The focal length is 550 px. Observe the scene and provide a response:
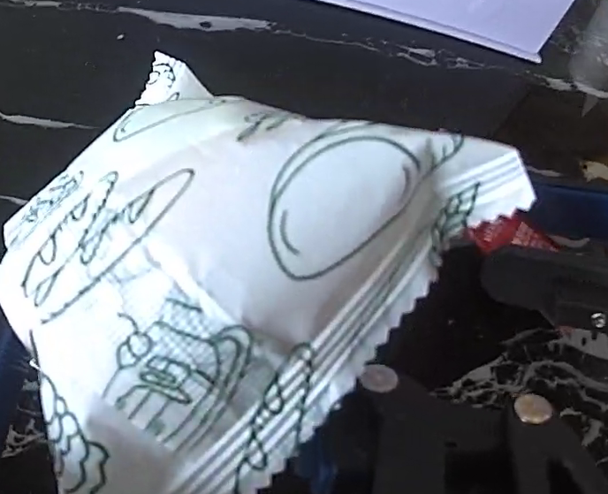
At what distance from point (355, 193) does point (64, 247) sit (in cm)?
4.3

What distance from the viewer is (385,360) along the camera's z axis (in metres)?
0.16

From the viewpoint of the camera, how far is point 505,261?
0.490 feet

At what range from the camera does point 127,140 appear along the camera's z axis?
0.277 feet

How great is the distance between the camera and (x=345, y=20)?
0.21m

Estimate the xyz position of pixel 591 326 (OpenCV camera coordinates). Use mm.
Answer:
(81, 26, 136)

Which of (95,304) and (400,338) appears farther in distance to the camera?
(400,338)

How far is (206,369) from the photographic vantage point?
0.229 ft

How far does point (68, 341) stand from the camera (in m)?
0.07

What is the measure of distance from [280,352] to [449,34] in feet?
0.66

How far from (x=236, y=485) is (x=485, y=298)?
0.13 meters

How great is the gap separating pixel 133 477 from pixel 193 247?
34mm

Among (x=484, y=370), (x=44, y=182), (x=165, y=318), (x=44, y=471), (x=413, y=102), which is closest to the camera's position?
(x=165, y=318)

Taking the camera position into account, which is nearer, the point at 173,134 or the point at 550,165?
the point at 173,134

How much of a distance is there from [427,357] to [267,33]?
13.0 centimetres

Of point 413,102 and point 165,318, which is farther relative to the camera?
point 413,102

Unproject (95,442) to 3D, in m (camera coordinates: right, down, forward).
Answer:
(-0.027, 0.028, 0.068)

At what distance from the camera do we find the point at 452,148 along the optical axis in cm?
7.7

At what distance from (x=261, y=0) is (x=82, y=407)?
0.18 meters

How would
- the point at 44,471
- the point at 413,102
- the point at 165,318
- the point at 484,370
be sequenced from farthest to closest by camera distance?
1. the point at 413,102
2. the point at 484,370
3. the point at 44,471
4. the point at 165,318

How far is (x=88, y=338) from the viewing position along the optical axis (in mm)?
69

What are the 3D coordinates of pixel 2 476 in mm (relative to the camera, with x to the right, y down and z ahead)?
(-69, 62, 113)

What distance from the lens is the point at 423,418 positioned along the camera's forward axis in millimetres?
82
